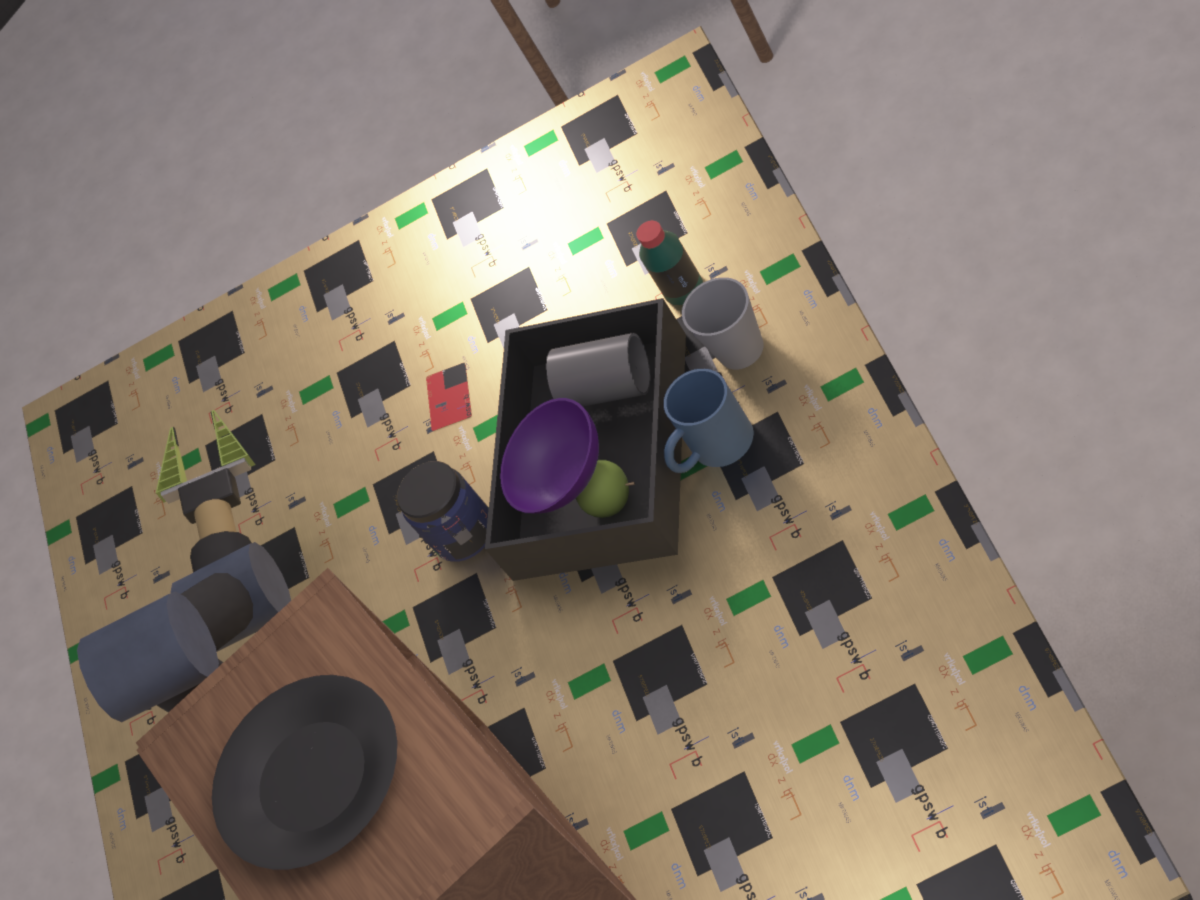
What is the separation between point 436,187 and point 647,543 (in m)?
0.707

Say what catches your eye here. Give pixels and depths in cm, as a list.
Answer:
- bottle (667, 263): 247.1 cm
- mug (706, 421): 231.4 cm

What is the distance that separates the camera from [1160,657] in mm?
3038

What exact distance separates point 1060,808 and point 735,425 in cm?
57.1

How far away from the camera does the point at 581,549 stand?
2.346m

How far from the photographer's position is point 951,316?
3496 mm

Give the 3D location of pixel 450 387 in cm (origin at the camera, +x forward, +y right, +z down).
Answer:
(260.6, -18.3, -7.7)

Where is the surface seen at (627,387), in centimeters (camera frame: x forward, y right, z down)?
(240.2, 3.1, -7.1)

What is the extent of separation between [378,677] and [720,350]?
2.119ft

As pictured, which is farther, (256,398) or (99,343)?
(99,343)

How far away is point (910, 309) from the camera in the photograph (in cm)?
353.6

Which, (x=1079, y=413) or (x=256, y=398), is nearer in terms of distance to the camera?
(x=256, y=398)

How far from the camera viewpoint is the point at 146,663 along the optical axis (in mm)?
2065

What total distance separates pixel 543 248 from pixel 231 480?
49.2cm

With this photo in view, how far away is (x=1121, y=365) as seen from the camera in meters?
3.320

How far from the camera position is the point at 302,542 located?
2568 mm

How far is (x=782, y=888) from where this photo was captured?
208.7 centimetres

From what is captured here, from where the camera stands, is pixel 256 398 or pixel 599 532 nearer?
pixel 599 532
